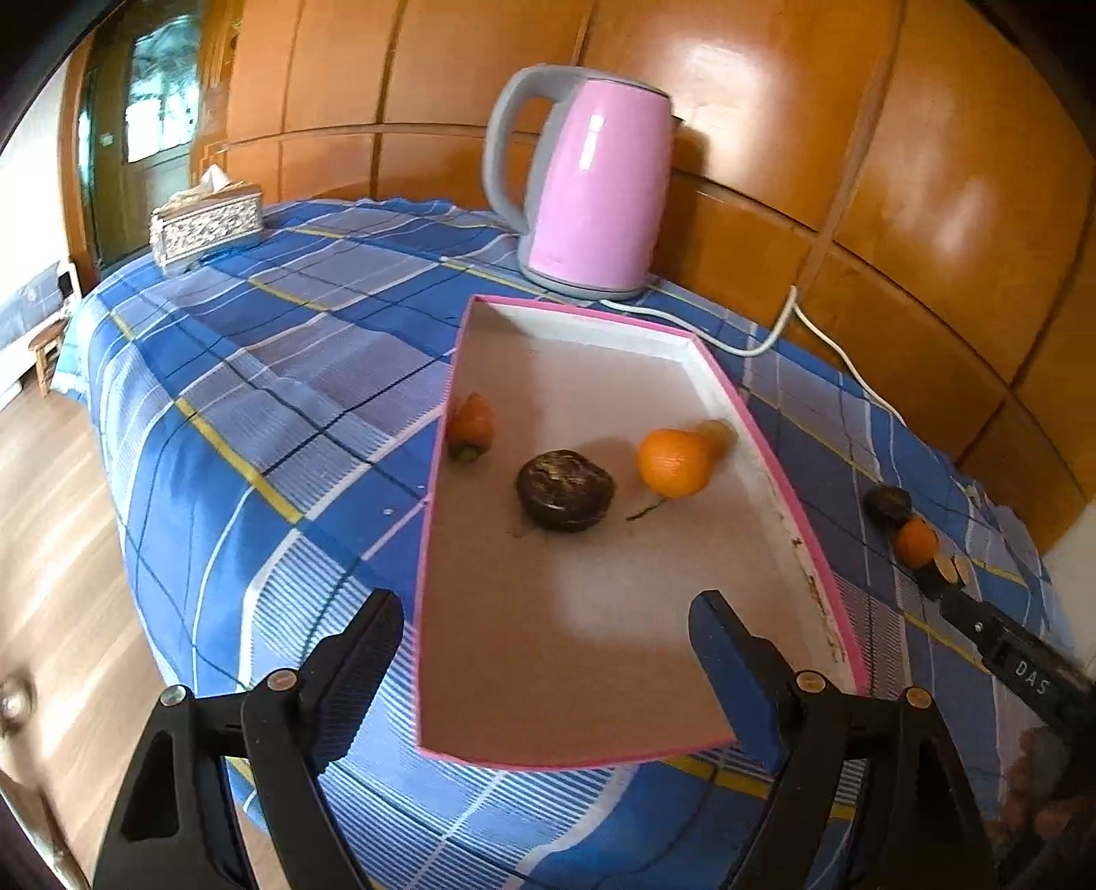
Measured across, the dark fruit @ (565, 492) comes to 43 mm.
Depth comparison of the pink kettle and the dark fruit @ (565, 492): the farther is the pink kettle.
